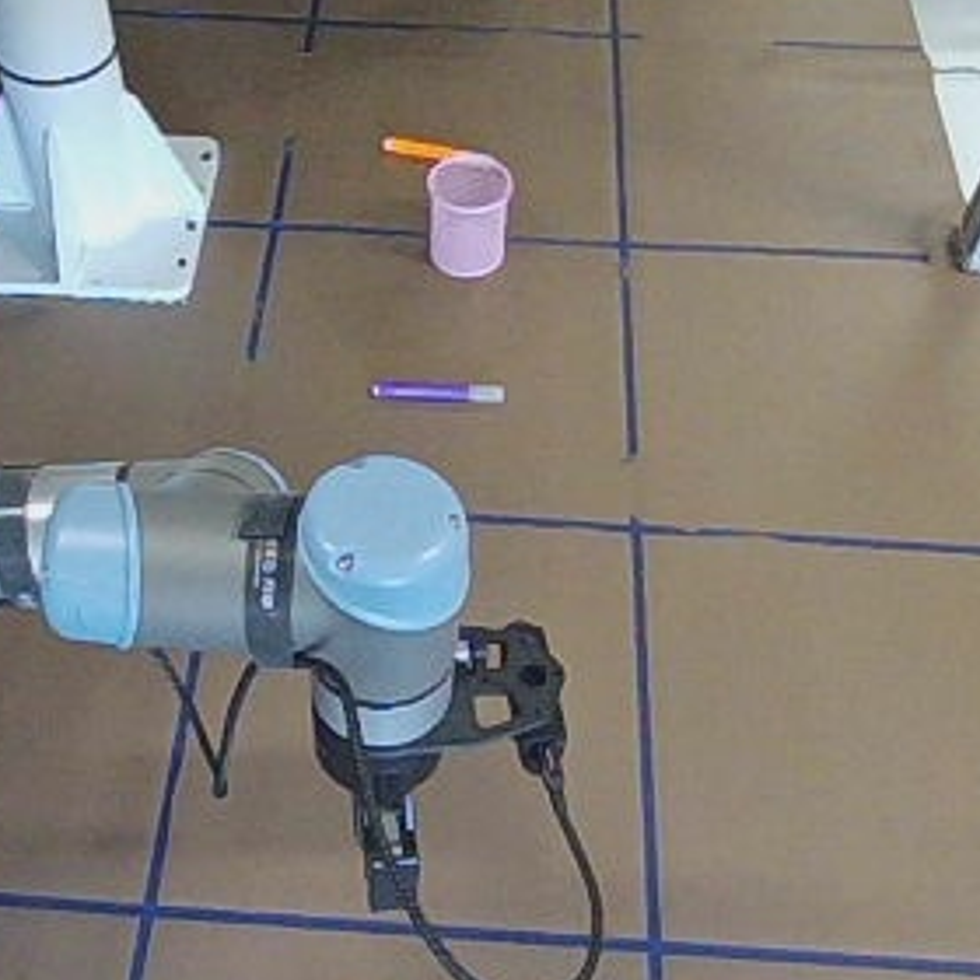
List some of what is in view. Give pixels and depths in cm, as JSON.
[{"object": "aluminium frame post", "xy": [978, 243], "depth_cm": 141.0}]
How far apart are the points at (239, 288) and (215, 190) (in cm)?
15.7
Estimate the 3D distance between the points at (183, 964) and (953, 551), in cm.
79.4
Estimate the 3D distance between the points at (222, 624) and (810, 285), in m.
1.055
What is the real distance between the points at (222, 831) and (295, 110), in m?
0.949
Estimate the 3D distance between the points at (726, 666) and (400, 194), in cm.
69.5
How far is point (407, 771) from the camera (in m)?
0.692
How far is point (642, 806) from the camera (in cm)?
107.1
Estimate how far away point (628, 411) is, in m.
1.321
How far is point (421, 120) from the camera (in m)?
1.593
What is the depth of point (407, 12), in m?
1.724
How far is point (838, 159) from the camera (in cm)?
155.7
